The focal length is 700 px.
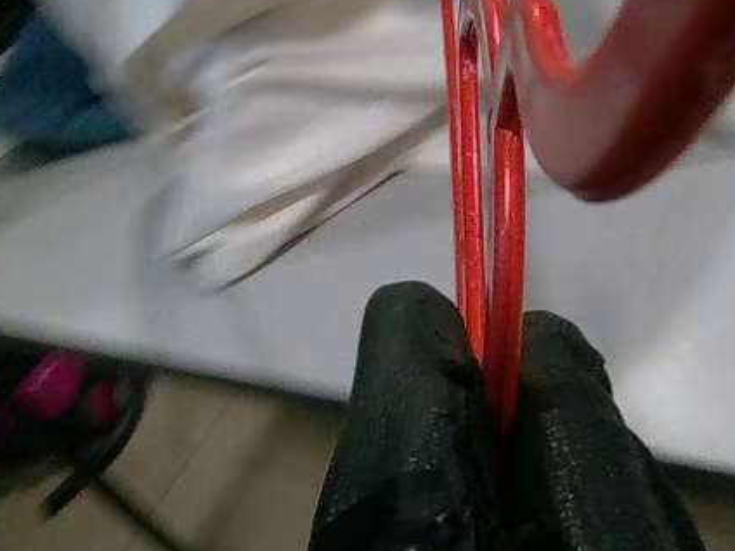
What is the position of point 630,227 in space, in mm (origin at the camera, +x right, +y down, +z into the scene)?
(89, -16, 231)

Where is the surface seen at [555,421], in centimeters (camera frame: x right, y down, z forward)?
(1.8, 1.4, 6.5)

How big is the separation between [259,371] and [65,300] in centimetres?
14.3

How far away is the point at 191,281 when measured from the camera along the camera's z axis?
30.9 centimetres

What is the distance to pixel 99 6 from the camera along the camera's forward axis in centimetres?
27.1

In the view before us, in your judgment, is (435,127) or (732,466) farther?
(435,127)

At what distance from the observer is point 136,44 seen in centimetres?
27.0

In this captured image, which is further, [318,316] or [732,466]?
[318,316]

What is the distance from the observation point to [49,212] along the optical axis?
1.413 ft

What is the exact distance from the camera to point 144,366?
0.949 feet

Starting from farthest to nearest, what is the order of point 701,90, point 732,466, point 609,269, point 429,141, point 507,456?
point 429,141 > point 609,269 > point 732,466 > point 507,456 > point 701,90

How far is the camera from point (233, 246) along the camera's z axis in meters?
0.28

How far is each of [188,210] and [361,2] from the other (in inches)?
4.31

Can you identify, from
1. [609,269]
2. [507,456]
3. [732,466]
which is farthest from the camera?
[609,269]

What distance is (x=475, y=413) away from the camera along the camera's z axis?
65mm

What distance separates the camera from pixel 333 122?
28.6cm

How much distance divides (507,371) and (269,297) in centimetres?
21.6

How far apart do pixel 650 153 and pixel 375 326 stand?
3.8cm

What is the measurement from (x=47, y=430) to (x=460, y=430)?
2.951 feet

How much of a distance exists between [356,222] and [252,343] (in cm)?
6.7

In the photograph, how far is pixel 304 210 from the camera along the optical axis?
0.29 metres

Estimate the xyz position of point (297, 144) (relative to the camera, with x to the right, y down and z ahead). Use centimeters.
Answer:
(-2.7, -5.2, 28.2)

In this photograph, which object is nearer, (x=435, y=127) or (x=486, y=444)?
(x=486, y=444)
